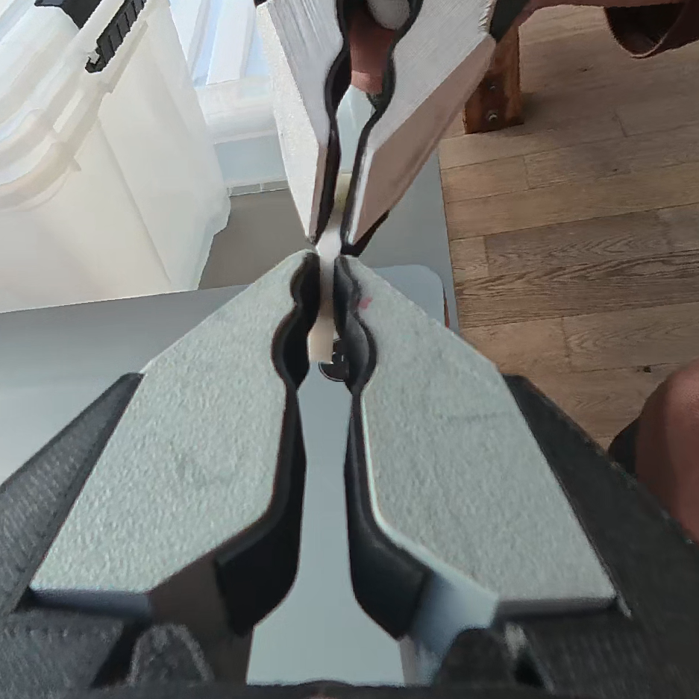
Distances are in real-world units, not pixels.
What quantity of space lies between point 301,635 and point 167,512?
0.803 ft

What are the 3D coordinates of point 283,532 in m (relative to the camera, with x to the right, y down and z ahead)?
(-0.008, 0.022, 0.075)

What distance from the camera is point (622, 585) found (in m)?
0.068

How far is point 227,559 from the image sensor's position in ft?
0.226

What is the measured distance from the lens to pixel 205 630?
0.071 metres

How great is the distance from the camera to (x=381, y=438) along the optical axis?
8.5 cm

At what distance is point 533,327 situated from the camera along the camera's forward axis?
1496 millimetres

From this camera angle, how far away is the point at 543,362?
143.0cm

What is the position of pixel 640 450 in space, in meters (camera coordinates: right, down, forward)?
(0.176, 0.060, 0.376)

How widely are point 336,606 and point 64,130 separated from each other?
38.5cm

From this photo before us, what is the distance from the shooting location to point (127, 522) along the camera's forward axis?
7.2 cm

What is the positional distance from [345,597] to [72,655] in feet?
0.830

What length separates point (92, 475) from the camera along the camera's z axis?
0.078 metres

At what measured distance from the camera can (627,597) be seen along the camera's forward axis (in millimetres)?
67

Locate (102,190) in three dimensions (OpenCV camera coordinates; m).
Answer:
(-0.215, -0.139, 0.507)
